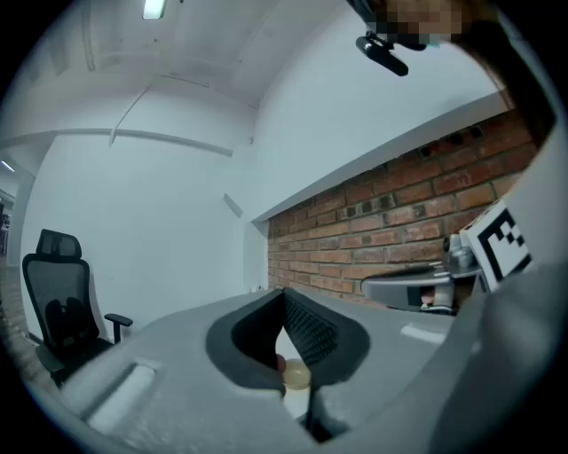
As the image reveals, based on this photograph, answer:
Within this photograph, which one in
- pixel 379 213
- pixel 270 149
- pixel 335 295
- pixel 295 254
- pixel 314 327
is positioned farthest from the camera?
pixel 270 149

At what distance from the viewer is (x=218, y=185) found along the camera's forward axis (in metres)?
1.09

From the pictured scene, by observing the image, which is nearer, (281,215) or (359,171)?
(359,171)

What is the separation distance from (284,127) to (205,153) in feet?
2.62

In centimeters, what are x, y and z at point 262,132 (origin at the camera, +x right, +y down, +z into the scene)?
(-19.6, -86.0, 110.8)

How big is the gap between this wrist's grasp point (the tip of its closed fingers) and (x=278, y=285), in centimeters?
85.4

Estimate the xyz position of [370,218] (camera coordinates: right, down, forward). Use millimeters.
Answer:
(311, -20, 430)

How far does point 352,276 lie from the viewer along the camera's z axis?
0.46m

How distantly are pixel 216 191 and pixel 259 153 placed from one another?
0.49m

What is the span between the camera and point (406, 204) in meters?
0.33

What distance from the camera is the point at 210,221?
1008mm

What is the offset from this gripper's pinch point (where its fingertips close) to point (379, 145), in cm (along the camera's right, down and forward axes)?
(25.0, -26.4, 17.4)

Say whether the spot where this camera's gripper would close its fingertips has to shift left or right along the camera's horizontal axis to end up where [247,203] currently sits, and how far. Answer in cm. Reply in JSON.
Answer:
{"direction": "left", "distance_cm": 30.4}

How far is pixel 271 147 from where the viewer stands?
2.892 feet

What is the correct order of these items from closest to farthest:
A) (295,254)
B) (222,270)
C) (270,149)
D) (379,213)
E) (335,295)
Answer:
(379,213) → (335,295) → (295,254) → (270,149) → (222,270)

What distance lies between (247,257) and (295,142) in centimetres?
83.3

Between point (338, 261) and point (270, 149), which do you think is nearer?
point (338, 261)

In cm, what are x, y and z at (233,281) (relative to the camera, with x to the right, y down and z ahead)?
(-39.8, 46.5, 99.6)

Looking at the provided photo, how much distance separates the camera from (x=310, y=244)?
67.6cm

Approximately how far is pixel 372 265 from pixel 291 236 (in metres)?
0.50

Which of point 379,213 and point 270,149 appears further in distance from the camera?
point 270,149

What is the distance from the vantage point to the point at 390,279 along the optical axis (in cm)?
12.1

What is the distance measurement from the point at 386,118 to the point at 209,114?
1606 mm

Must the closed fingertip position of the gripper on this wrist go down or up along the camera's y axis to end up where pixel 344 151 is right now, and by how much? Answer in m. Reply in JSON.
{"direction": "up", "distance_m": 0.288}

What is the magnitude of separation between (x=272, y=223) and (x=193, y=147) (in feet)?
3.39

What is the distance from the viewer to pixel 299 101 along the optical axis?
2.089ft

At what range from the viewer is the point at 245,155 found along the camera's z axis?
1153mm
